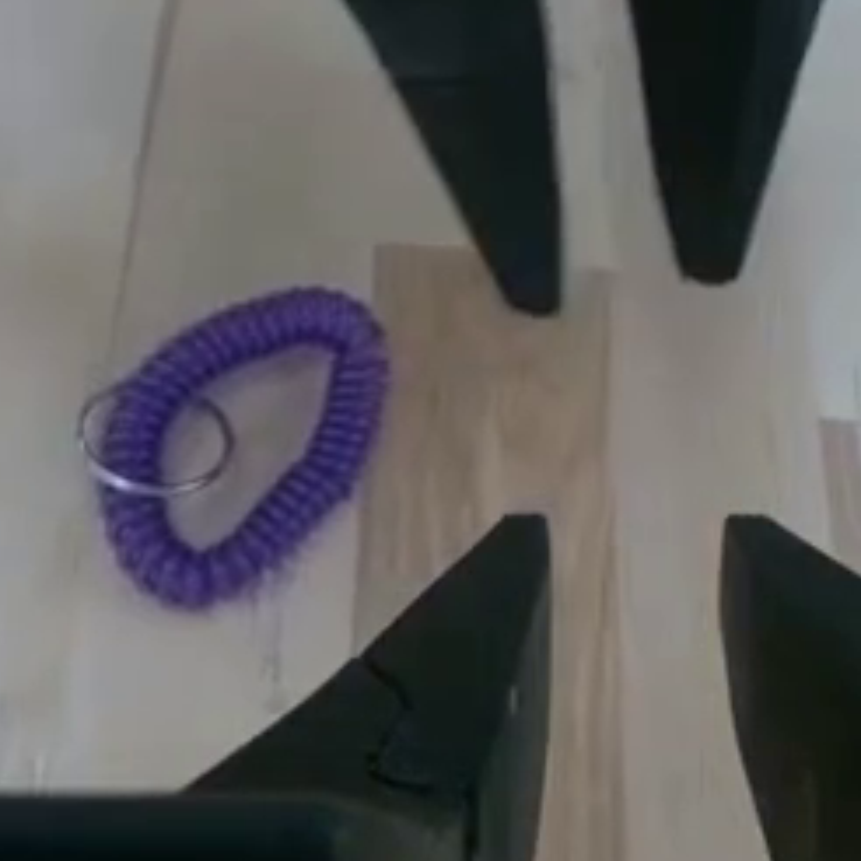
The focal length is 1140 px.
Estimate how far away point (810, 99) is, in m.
0.257
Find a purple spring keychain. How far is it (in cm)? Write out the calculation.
Pixel: (302, 316)
Opposite edges: (109, 536), (383, 341)
Span in pixels = sqrt((383 - 109)**2 + (536 - 341)**2) = 336 px
Actual span ~ 5.6 cm
Distance from the camera = focal length * actual span / span in pixels = 1140 * 5.6 / 336 = 19.0 cm
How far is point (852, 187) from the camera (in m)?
0.251
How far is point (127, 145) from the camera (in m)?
0.205
